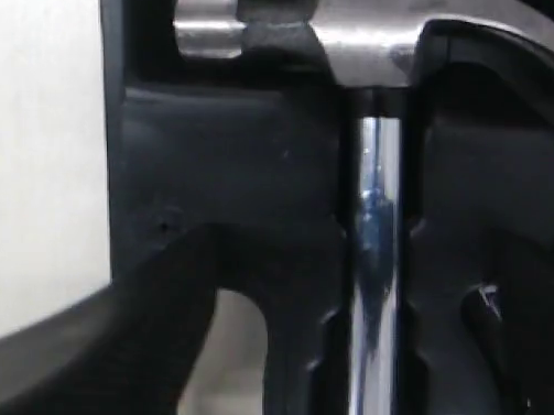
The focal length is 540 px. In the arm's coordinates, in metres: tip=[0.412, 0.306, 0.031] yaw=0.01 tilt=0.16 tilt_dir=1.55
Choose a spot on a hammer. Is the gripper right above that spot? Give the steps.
Hammer: at (373, 56)
Where the gripper would land: (351, 279)
Gap right in the image ~ 0.003 m
Gap up in the image ~ 0.050 m
Image right, in the arm's axes = (cos(yaw), sin(yaw)) = (cos(0.01), sin(0.01)) = (1.000, 0.010)
Image up, in the arm's axes = (-sin(yaw), cos(yaw)) = (-0.010, 1.000)
Move = gap right * image right + gap up * image up = 0.003 * (1.000, 0.010) + 0.050 * (-0.010, 1.000) = (0.003, 0.050) m
Target = tip + move = (0.412, 0.306) + (0.003, 0.050) = (0.415, 0.356) m
Distance to move = sqrt(0.003**2 + 0.050**2) = 0.050 m
Lined up (within 0.02 m)? 0.050 >= 0.02, so no
